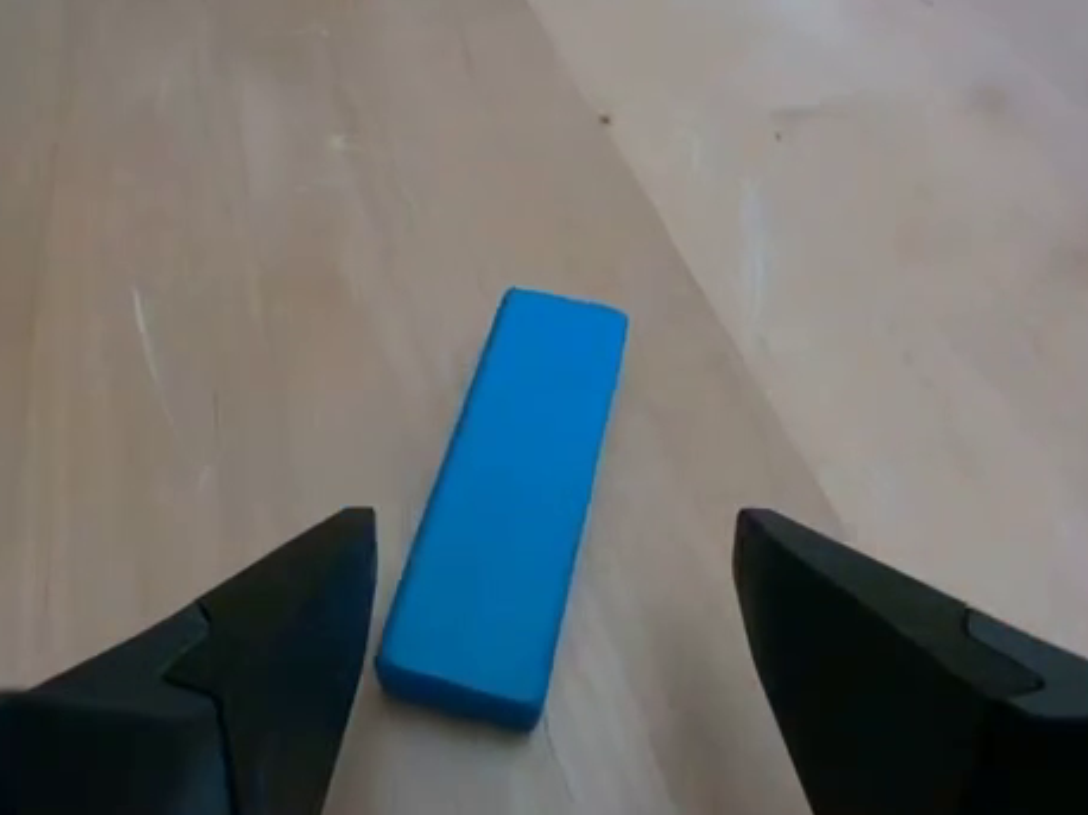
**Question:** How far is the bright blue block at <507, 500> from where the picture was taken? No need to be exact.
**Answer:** Depth: 12 centimetres.

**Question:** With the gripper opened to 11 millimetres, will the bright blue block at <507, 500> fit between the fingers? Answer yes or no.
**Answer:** no

